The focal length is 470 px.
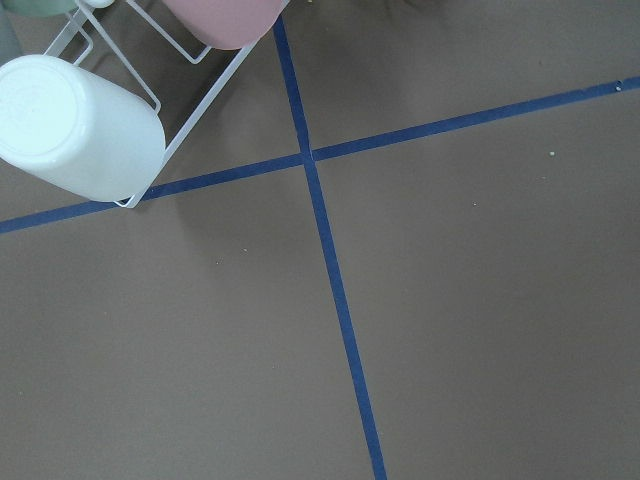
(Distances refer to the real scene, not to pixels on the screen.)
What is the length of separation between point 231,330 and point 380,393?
0.134 m

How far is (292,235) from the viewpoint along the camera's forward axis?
0.388m

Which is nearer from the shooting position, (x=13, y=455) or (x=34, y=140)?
(x=34, y=140)

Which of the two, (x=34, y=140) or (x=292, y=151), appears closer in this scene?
(x=34, y=140)

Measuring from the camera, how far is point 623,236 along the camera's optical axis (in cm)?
38.5

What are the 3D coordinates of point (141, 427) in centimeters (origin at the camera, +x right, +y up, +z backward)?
(-14.9, -15.4, -38.7)

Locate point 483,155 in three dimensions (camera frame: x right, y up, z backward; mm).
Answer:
(135, 73, -387)

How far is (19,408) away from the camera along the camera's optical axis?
38.8cm

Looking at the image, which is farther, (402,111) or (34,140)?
(402,111)

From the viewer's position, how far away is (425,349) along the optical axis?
1.267 ft

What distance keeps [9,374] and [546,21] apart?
1.764 ft

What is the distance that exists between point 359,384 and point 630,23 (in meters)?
0.377

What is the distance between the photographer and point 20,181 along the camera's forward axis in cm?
39.0

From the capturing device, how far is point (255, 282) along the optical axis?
0.388 m

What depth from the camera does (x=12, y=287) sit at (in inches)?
15.29

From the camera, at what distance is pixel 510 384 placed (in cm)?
38.5

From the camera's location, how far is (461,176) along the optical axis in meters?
0.387

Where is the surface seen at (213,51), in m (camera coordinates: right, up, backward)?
(-0.089, 0.159, -0.387)

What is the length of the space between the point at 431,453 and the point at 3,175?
0.427 metres

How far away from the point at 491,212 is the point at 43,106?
0.323 metres

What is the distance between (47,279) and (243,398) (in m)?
0.192
